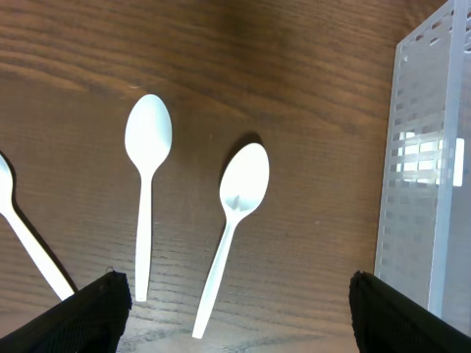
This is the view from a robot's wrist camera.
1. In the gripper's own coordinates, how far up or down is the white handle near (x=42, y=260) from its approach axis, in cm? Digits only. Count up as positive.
-9.7
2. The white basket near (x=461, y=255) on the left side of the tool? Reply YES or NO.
NO
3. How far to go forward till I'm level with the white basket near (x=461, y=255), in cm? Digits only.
16.7
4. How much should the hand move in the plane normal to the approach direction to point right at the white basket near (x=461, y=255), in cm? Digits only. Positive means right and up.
(21.5, -12.7)
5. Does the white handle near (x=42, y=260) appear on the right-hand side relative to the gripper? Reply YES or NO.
NO
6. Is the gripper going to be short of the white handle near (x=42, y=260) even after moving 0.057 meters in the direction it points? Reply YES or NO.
YES
